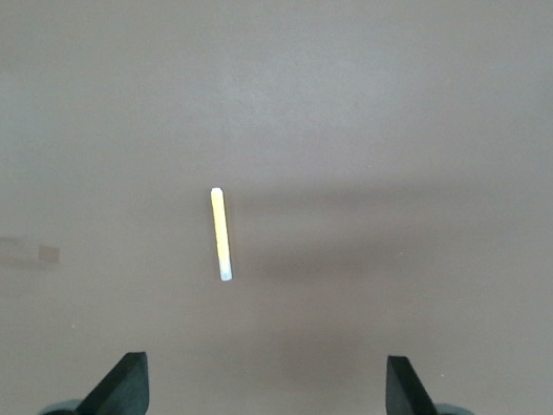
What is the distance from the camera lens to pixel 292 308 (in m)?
0.595

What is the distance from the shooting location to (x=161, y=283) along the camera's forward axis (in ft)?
1.971

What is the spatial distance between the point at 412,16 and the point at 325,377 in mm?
525

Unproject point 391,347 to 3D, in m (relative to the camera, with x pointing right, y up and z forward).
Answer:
(0.173, -0.209, 0.595)

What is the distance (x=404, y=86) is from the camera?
0.533 meters

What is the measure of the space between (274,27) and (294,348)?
452 millimetres

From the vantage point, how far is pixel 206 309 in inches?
23.75

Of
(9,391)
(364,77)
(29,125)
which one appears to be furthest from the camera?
(9,391)

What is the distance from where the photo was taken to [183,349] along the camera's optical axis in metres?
0.616

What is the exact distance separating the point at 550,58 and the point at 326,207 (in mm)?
354

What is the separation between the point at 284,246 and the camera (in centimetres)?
58.0

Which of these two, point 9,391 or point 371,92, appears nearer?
point 371,92

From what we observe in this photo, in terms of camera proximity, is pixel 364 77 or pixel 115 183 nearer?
pixel 364 77

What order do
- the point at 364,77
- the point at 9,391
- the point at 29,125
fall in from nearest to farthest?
1. the point at 364,77
2. the point at 29,125
3. the point at 9,391

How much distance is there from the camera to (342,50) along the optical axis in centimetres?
53.1

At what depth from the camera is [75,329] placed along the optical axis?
62.2 cm

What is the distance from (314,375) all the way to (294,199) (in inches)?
10.75

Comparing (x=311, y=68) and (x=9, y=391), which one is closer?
(x=311, y=68)

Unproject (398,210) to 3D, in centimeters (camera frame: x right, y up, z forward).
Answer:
(17.1, -0.5, 56.3)

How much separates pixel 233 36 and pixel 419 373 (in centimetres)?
55.2

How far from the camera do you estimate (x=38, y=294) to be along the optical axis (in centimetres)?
61.6

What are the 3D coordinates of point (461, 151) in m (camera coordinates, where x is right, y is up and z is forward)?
(0.253, 0.076, 0.543)

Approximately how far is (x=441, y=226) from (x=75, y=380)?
0.601 meters
